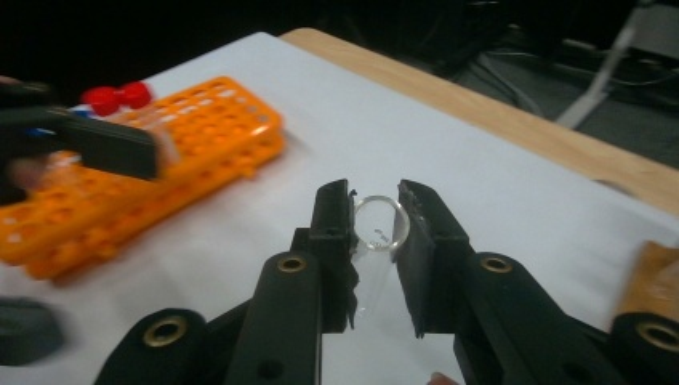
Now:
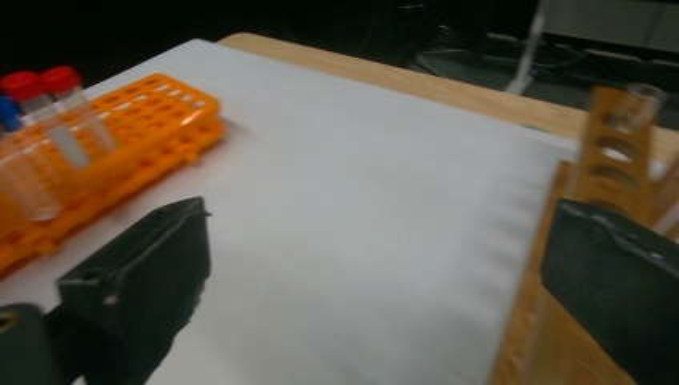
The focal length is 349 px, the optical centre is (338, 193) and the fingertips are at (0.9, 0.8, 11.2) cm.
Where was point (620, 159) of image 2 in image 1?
out of view
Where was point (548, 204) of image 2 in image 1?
[625, 289]
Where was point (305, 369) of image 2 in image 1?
out of view
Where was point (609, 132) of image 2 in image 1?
out of view
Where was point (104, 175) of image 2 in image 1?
[166, 186]
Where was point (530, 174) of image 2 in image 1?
[607, 246]
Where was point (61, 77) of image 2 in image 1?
[140, 95]
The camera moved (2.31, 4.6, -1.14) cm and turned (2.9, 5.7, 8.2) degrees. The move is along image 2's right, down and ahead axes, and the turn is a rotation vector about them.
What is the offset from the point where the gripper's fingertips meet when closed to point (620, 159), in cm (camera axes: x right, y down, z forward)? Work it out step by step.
Match in image 1: out of view, so can't triangulate
Depth by eye ≈ 19.5 cm
Right of the camera ≈ 16.0 cm
Down from the camera ≈ -1.9 cm
Offset = (right, down, depth) - fingertips = (16.0, -1.9, 19.5) - (0.9, 0.8, 11.2) = (15.1, -2.7, 8.3) cm
Between the fingers? no
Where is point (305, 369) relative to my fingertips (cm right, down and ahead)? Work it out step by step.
Match in image 1: out of view, so can't triangulate
Depth by eye ≈ 20.8 cm
Right of the camera = (x - centre x) × depth / focal length = (305 - 338) × 20.8 / 349 = -2.0 cm
Down from the camera = (y - centre y) × depth / focal length = (369 - 193) × 20.8 / 349 = 10.5 cm
Offset = (right, down, depth) - fingertips = (-2.0, 10.5, 20.8) - (0.9, 0.8, 11.2) = (-2.9, 9.7, 9.6) cm
Between the fingers? no
